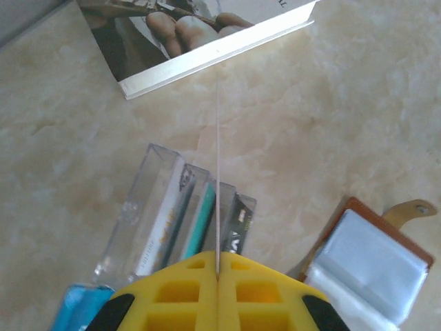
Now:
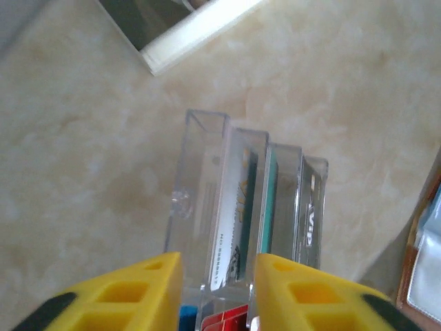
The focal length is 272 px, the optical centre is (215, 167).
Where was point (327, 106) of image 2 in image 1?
[263, 152]
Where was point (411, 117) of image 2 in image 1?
[324, 173]
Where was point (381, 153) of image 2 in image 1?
[297, 197]
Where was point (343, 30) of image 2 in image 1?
[287, 94]
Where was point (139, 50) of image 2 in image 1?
[118, 80]
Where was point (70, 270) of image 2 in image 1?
[18, 256]
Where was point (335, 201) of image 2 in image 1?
[255, 230]
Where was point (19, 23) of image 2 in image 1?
[15, 29]
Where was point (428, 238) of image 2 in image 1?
[316, 269]
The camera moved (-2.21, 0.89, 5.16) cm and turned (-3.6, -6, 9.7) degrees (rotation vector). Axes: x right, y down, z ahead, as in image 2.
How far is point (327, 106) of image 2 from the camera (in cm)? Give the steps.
Match in image 1: (263, 152)
Lens distortion: small
With the camera's turn undone = (263, 152) rotated by (3.6, 6, -9.7) degrees = (288, 124)
Shift in x = 288 − 327 = -39 px
Pixels from centre = 288 − 215 = 73 px
Depth = (focal length × move right − pixels from centre × move ahead) / shift = (272 × (-2.21) − 73 × 5.16) / (-39) = (-601.12 − 376.68) / (-39) = -977.8 / (-39) = 25.1 cm
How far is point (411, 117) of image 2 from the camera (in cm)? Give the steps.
Match in image 1: (324, 173)
Lens distortion: small
With the camera's turn undone = (324, 173) rotated by (3.6, 6, -9.7) degrees = (357, 134)
Shift in x = 357 − 411 = -54 px
Pixels from centre = 357 − 215 = 142 px
Depth = (focal length × move right − pixels from centre × move ahead) / shift = (272 × (-2.21) − 142 × 5.16) / (-54) = (-601.12 − 732.72) / (-54) = -1333.84 / (-54) = 24.7 cm
